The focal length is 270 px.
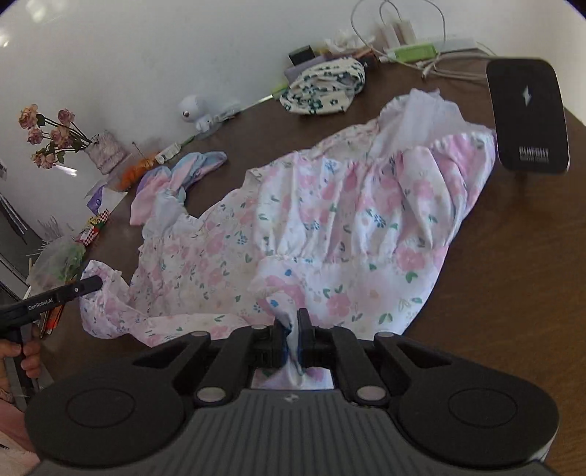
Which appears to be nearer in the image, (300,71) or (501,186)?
(501,186)

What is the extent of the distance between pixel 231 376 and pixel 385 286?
0.10 meters

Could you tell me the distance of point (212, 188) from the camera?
0.41 metres

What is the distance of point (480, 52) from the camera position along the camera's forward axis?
349mm

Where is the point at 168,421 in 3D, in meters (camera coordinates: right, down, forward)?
(-0.025, 0.035, 0.043)

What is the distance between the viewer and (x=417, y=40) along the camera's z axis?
41.8 centimetres

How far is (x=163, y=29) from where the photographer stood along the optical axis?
52.2 cm

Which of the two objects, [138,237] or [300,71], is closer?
[138,237]

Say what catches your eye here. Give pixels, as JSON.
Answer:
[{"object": "floral dress", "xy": [330, 227]}, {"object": "black charger stand", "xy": [527, 114]}]

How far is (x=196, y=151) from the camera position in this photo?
0.64 meters

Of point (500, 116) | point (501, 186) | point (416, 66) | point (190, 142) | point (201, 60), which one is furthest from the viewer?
point (190, 142)

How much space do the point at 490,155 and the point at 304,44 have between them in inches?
23.45

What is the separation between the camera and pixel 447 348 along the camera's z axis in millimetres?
125

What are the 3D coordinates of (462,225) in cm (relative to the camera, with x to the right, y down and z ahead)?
(12.0, -1.6, 16.7)

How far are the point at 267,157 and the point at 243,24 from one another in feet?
1.49

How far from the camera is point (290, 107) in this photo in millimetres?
424

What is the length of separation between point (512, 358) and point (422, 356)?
86 mm

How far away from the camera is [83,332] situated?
347mm
